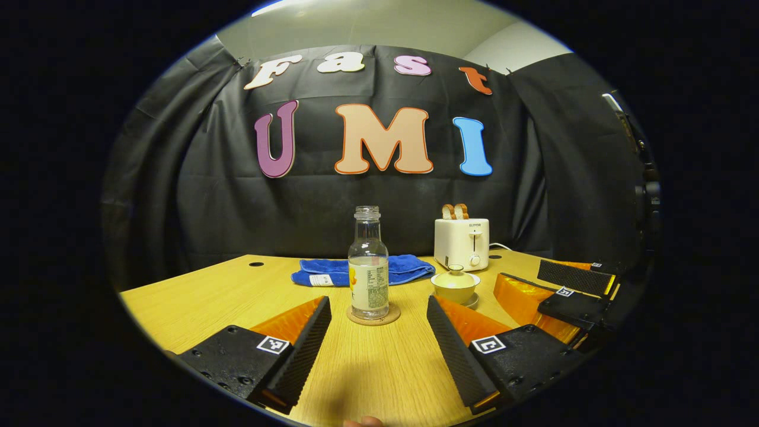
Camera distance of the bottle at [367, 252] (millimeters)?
It's 257 millimeters away.
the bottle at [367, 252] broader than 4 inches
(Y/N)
N
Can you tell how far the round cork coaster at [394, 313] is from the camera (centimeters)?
Roughly 28.1 centimeters.
